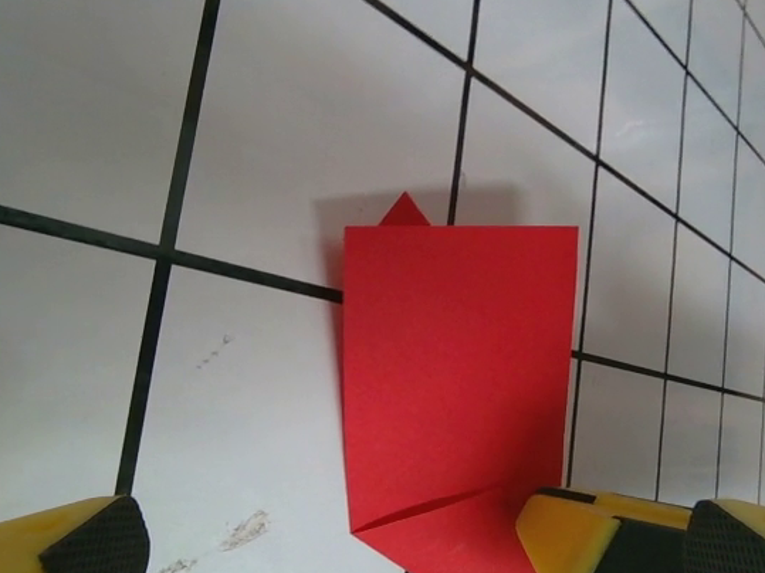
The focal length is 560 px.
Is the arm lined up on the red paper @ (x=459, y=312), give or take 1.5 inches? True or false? true
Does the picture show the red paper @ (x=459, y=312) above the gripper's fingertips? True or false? True.
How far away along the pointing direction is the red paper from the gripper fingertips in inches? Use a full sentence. Counting only the direction the gripper points, the red paper is ahead of the jaw tips by 4.0 inches.
